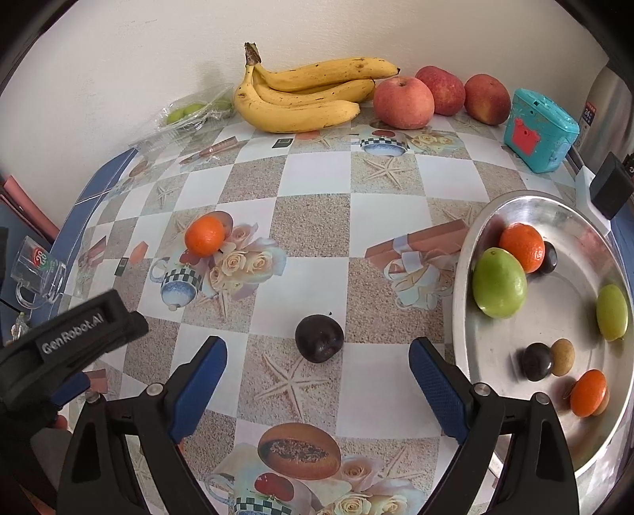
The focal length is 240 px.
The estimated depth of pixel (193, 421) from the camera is 7.0 centimetres.
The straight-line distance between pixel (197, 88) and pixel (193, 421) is 50.5 centimetres.
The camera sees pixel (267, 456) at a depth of 12.2 centimetres.
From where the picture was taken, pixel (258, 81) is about 25.4 centimetres away.
